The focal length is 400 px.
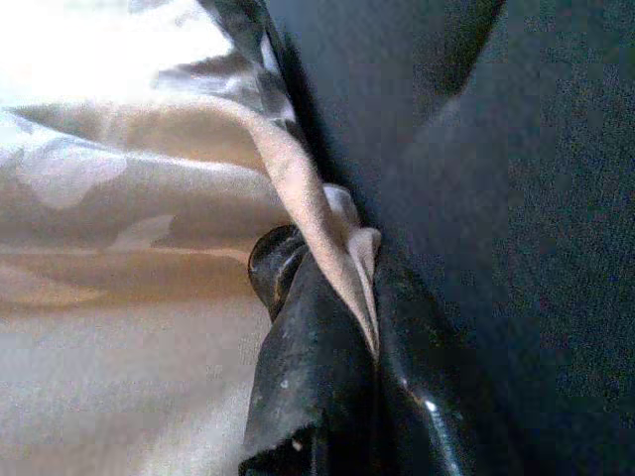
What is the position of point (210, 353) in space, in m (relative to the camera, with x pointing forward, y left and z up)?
(0.096, 0.026, -0.029)

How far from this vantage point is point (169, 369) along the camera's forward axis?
0.09 meters

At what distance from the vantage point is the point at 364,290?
0.223 ft

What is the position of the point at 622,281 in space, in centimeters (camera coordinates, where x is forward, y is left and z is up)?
(10.9, -8.5, -1.4)

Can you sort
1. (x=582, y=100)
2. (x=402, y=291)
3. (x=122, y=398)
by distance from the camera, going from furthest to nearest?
(x=582, y=100)
(x=122, y=398)
(x=402, y=291)

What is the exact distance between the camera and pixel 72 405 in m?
0.09

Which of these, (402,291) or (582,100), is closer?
(402,291)

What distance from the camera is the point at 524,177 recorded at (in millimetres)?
132

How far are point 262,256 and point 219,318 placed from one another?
0.02m

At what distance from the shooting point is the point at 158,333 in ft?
0.32

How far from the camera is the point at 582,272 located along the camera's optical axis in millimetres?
118

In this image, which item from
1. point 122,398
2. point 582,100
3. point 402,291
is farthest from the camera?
point 582,100

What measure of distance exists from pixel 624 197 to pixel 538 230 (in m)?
0.03

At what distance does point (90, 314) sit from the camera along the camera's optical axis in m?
0.10

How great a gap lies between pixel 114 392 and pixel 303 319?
0.06 m

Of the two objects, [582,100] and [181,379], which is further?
[582,100]

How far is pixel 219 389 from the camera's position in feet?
0.30

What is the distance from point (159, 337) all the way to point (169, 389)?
0.01m

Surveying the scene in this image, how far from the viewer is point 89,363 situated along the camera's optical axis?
0.09m

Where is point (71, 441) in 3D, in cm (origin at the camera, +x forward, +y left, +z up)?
(8.1, 5.0, -4.3)

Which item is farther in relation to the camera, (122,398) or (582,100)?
(582,100)

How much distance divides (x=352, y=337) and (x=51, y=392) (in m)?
0.07
